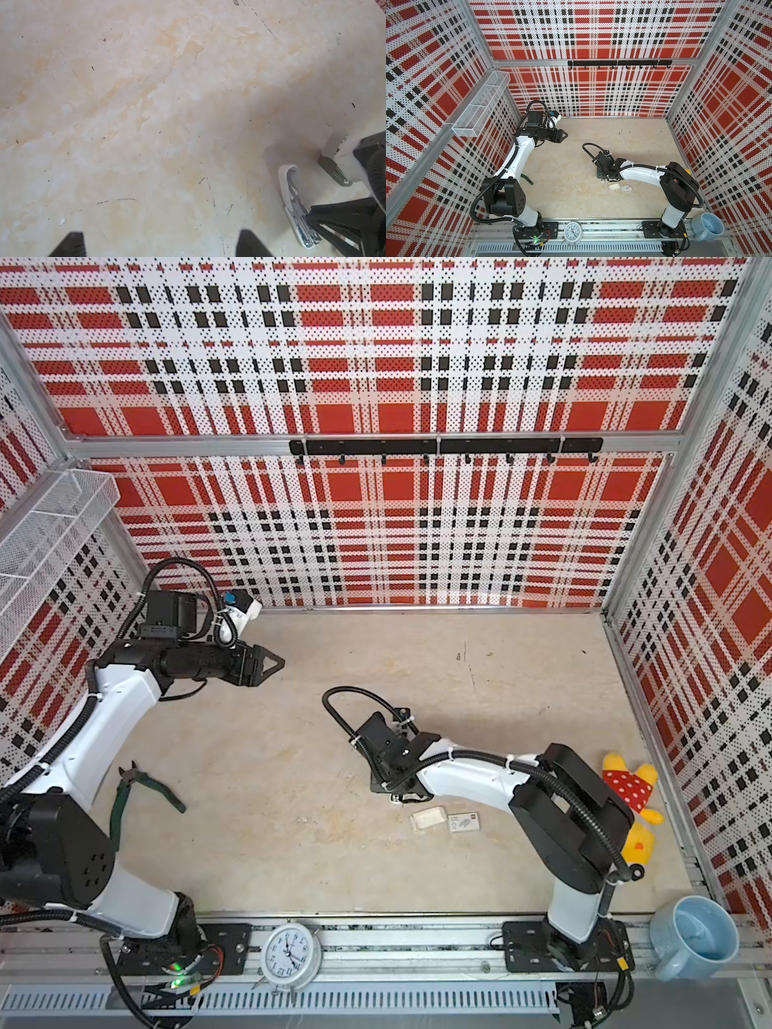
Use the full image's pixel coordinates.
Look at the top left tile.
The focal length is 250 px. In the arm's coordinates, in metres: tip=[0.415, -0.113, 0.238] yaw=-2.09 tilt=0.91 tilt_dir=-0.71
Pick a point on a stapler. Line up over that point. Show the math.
Stapler: at (288, 187)
Going straight down, the gripper lands at: (112, 231)
Gap right in the picture ≈ 0.237 m
Gap up in the picture ≈ 0.048 m
Picture right, in the arm's axes = (cos(yaw), sin(yaw)) = (cos(-2.09), sin(-2.09)) = (-0.496, -0.868)
Picture up, in the arm's axes = (-sin(yaw), cos(yaw)) = (0.868, -0.496)
Move = gap right × picture right + gap up × picture up = 0.237 × (-0.496, -0.868) + 0.048 × (0.868, -0.496) = (-0.076, -0.230) m
New position = tip + move = (0.415, -0.113) + (-0.076, -0.230) = (0.339, -0.343) m
Distance to move = √((-0.076)² + (-0.230)²) = 0.242 m
Lined up already (within 0.02 m)? 0.242 ≥ 0.02, so no
